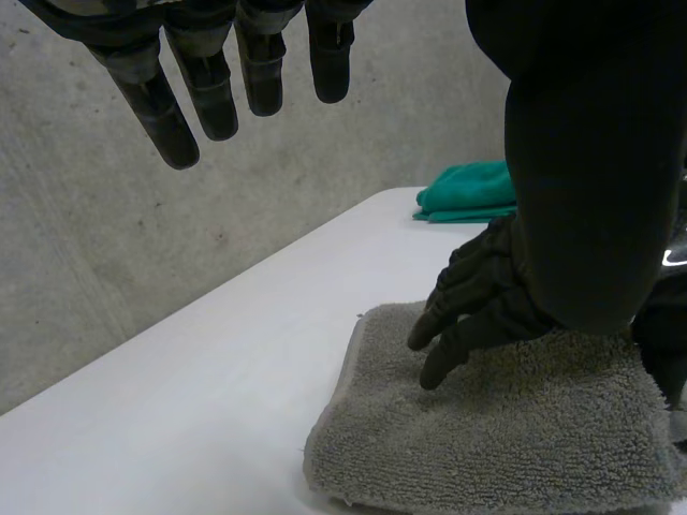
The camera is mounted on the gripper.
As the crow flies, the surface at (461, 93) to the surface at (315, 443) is 118.5 centimetres.
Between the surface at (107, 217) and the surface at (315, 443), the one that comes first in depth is the surface at (315, 443).
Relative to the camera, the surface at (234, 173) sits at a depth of 74.4 centimetres.
